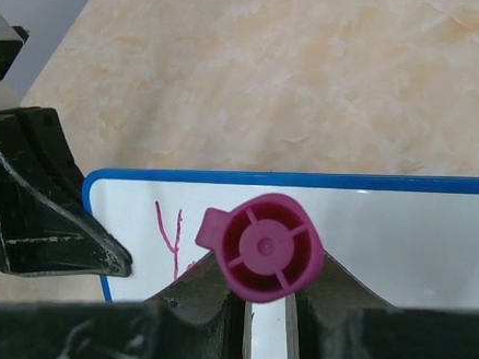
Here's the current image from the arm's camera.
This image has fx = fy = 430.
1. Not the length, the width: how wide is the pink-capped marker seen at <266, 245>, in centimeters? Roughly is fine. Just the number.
2
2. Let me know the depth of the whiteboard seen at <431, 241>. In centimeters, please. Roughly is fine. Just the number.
19
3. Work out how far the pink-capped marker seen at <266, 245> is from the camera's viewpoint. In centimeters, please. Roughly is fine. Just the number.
8
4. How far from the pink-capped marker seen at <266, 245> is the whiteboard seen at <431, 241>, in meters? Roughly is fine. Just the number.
0.13
